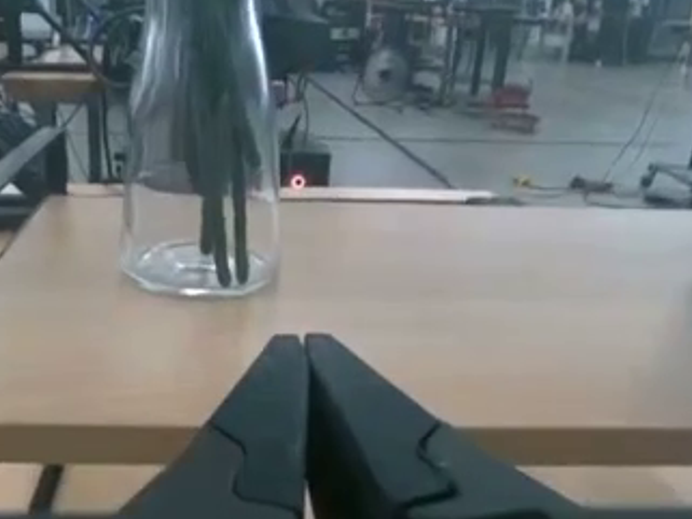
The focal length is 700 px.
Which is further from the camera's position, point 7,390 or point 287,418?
point 7,390

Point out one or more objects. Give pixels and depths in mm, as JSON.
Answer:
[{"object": "shelf", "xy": [462, 334], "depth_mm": 225}]

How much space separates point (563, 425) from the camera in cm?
18.2

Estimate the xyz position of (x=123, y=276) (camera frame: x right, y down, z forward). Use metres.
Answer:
(-0.078, 0.006, 0.236)

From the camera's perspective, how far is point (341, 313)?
231 mm

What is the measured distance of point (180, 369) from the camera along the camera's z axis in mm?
182

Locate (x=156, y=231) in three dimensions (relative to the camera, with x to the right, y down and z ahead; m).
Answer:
(-0.065, -0.010, 0.231)

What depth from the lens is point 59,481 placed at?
1.135 ft

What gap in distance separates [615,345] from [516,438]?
0.068 meters

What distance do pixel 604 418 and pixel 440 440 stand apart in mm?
130

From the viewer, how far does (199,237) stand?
231 millimetres

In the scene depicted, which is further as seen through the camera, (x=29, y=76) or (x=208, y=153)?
(x=29, y=76)

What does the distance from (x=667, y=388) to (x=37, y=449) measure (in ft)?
0.553

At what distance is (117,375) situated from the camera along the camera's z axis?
0.572 ft

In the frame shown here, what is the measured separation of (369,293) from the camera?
247mm

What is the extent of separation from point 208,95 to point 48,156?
0.419 ft

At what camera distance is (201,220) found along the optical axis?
9.07 inches

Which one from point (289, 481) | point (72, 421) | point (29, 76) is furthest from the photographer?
point (29, 76)
